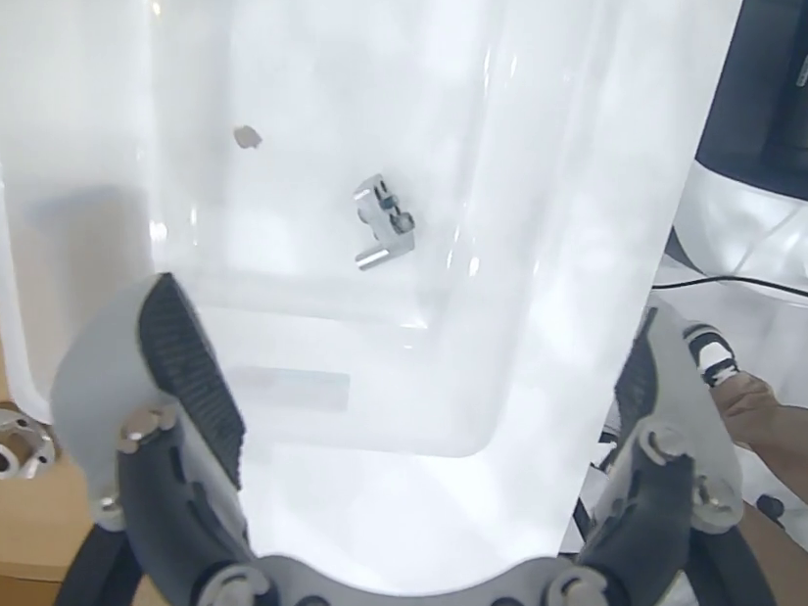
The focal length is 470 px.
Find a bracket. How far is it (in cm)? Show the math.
Pixel: (381, 220)
Endpoints: (383, 180), (385, 261)
Size in the image = √((385 − 383)² + (261 − 180)²) = 81 px
True size ≈ 4.4 cm
Distance from the camera = focal length × true size ÷ size in the image = 470 × 4.4 ÷ 81 = 25.5 cm
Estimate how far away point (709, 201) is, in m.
0.554
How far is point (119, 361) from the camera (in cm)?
8.9
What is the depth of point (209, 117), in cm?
23.2
